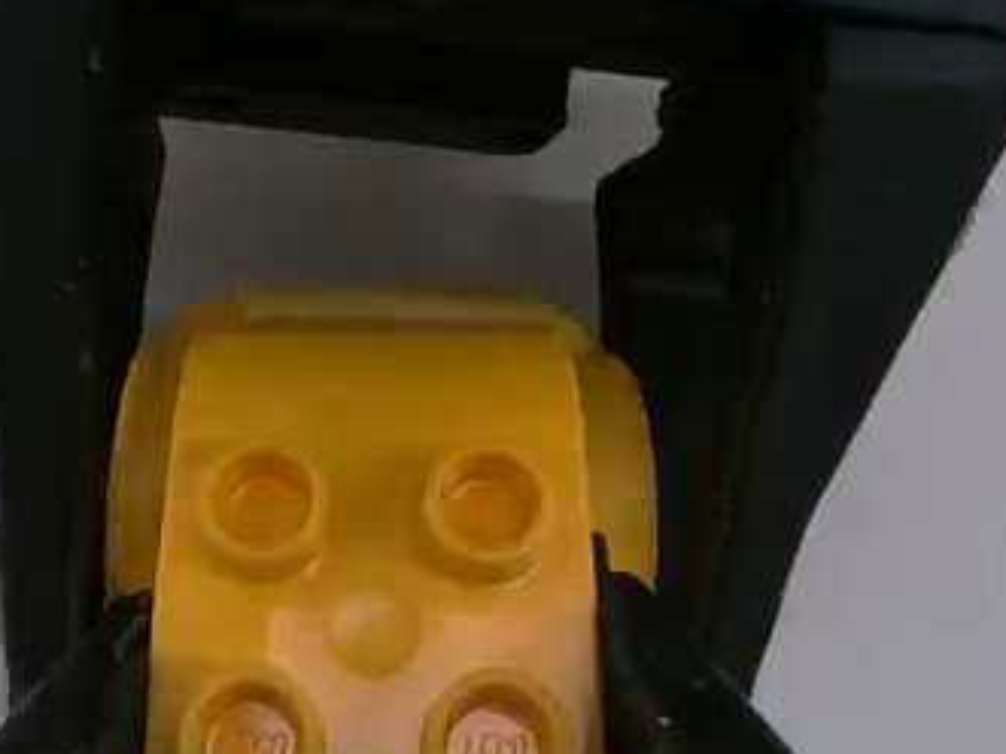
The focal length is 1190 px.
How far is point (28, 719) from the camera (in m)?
0.070
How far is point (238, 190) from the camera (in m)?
0.171
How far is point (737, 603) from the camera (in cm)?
10.8
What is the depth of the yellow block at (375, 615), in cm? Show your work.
Physical span ~ 3.1 cm
Opposite edges: (156, 615), (594, 615)
Apparent span = 594 - 156 = 438 px
Depth = focal length * physical span / apparent span = 1190 * 3.1 / 438 = 8.4 cm
